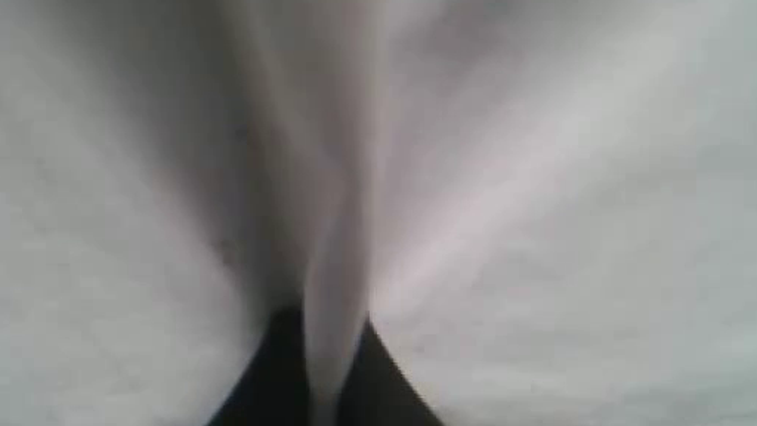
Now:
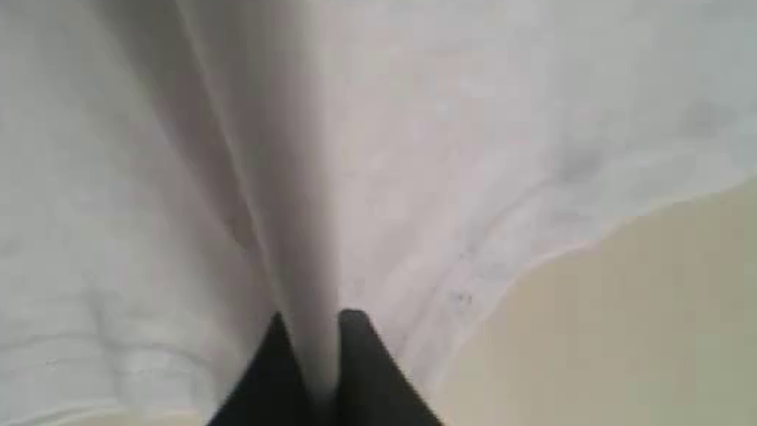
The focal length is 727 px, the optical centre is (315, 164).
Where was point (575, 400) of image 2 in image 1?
out of view
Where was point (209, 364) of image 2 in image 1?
out of view
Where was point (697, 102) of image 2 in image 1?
out of view
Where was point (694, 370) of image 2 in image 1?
out of view
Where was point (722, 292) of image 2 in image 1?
out of view
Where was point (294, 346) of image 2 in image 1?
on the gripper
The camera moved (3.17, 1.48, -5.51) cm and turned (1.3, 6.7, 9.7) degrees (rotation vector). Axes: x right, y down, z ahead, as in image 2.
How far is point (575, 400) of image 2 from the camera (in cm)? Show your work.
Same point in image 1: out of view, so can't triangulate
Estimated depth ≈ 20.9 cm
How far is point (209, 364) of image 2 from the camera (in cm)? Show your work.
Same point in image 1: out of view, so can't triangulate
Estimated depth ≈ 18.3 cm
